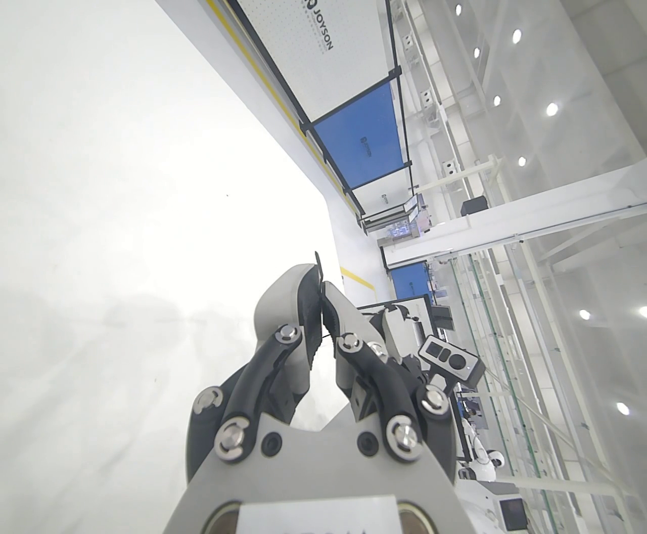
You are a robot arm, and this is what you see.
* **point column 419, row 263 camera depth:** 15 feet.
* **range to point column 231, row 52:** 6 feet.
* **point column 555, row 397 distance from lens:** 14 feet.
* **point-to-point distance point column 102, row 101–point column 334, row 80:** 9 feet.
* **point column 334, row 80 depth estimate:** 7 feet.
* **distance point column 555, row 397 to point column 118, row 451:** 21 feet.
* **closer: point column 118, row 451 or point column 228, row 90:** Point column 118, row 451.
